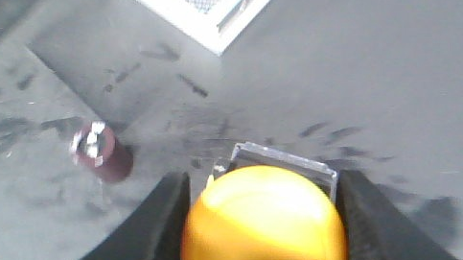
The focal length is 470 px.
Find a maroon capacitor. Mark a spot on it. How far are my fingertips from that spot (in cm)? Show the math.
Where the fingertips would meet: pixel (262, 206), depth: about 12.0 cm
Maroon capacitor: pixel (96, 150), depth: about 31.9 cm
Forward = object depth - fingertip depth = 31.9 - 12.0 = 19.9 cm
Right of the fingertips: about -11.1 cm
Down from the fingertips: about 1.1 cm
Straight-line distance = sqrt(forward^2 + right^2 + down^2) = sqrt(19.9^2 + (-11.1)^2 + 1.1^2) = 22.8 cm
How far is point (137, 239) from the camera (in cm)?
8.5
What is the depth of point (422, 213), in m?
0.35
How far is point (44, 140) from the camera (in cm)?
37.6
